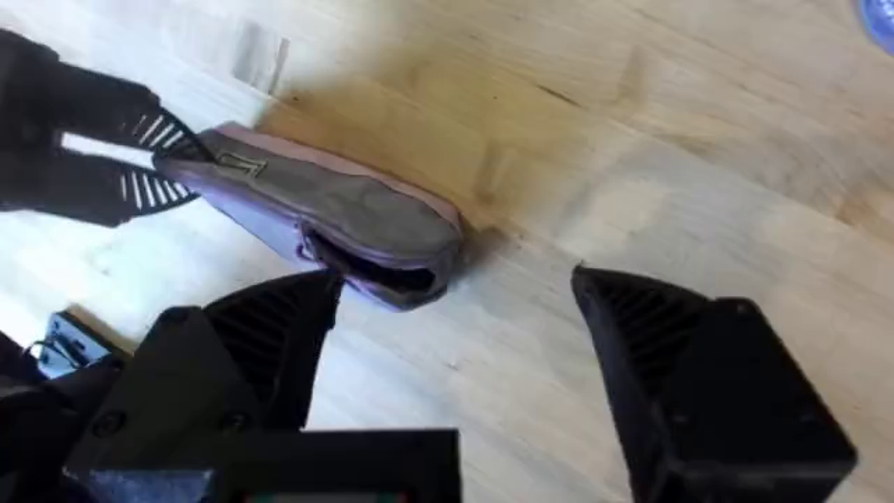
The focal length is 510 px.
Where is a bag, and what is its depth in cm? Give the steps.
Position in the image: (340, 217)
Edges: (217, 160), (455, 270)
Apparent size = sqrt((455 - 217)**2 + (270 - 160)**2) = 262 px
Physical size ~ 18.0 cm
Distance = focal length * physical size / apparent size = 510 * 18.0 / 262 = 35.0 cm
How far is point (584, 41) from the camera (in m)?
0.340
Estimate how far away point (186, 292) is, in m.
0.467
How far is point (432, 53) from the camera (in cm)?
37.2
